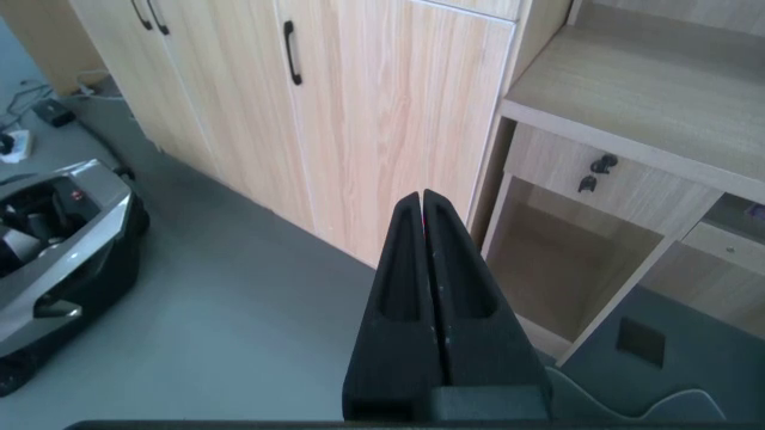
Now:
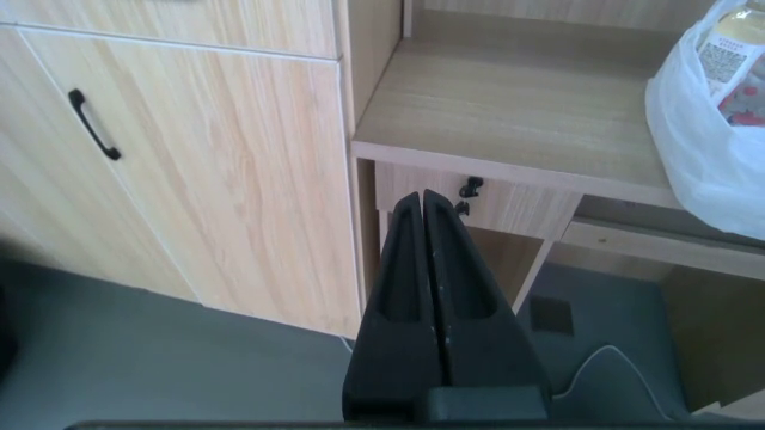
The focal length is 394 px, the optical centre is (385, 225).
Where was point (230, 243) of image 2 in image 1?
[361, 178]
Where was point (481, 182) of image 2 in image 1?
[615, 160]
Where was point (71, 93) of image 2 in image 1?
[285, 23]
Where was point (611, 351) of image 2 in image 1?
[701, 397]
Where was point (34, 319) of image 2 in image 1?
[187, 211]
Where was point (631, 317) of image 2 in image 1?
[737, 370]
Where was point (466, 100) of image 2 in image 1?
[618, 87]
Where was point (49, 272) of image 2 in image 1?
[203, 179]
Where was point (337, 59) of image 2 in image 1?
[515, 21]
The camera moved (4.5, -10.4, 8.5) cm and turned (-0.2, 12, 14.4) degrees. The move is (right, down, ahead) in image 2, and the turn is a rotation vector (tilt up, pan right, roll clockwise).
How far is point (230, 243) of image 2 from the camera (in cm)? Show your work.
Same point in image 1: (361, 178)
Lens distortion: small
With the camera's turn undone = (361, 178) rotated by (0.2, -12, -14.4) degrees = (265, 193)
Disparity in y = 193 − 243 = -50 px
Pixels from centre = 193 − 225 = -32 px
Depth = (focal length × move down − pixels from centre × move ahead) ÷ disparity = (394 × (-10.4) − (-32) × 8.5) ÷ (-50) = (-4097.6 − (-272)) ÷ (-50) = -3825.6 ÷ (-50) = 76.5 cm
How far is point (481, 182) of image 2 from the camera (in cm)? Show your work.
Same point in image 1: (615, 160)
Lens distortion: small
With the camera's turn undone = (615, 160) rotated by (0.2, -12, -14.4) degrees = (495, 124)
Disparity in y = 124 − 182 = -58 px
Pixels from centre = 124 − 225 = -101 px
Depth = (focal length × move down − pixels from centre × move ahead) ÷ disparity = (394 × (-10.4) − (-101) × 8.5) ÷ (-58) = (-4097.6 − (-858.5)) ÷ (-58) = -3239.1 ÷ (-58) = 55.8 cm
